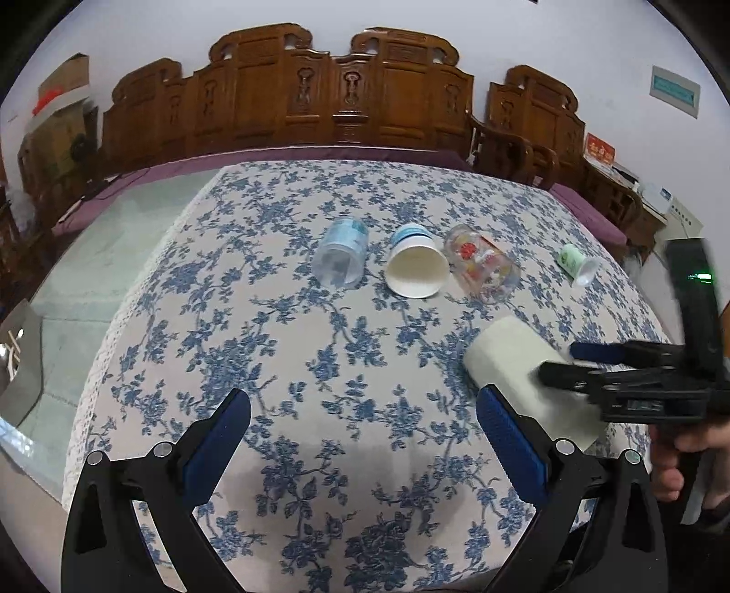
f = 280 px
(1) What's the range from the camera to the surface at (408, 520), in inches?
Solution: Maybe 6.6 inches.
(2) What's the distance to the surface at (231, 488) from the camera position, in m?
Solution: The camera is 0.171 metres from the surface at (231, 488).
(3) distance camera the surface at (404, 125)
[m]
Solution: It's roughly 1.120 metres from the lens.
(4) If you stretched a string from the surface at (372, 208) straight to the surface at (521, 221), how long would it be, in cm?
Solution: Around 33.2 centimetres, point to point.
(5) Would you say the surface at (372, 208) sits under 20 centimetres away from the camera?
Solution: No
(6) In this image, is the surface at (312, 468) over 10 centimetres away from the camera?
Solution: Yes
